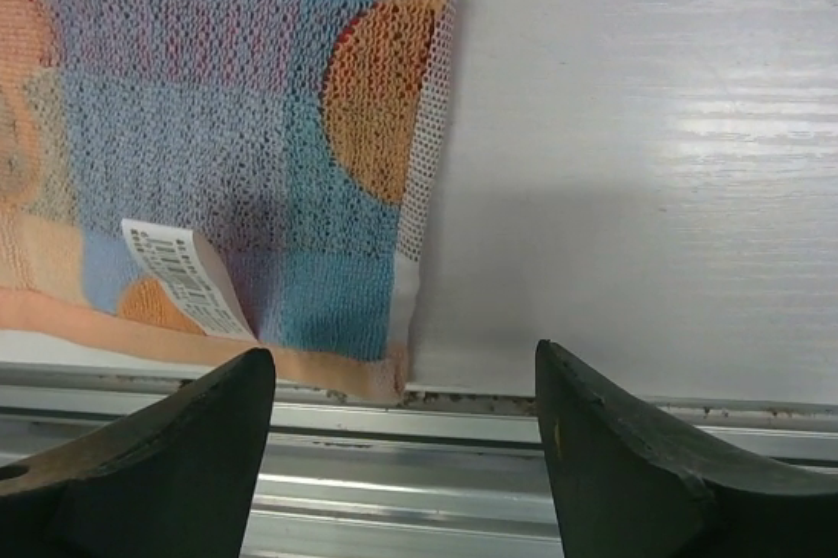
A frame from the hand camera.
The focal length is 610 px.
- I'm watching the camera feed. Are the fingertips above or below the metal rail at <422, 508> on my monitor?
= Above
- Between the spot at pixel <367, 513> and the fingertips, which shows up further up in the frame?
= The fingertips
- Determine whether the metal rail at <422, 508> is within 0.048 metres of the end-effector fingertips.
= Nope
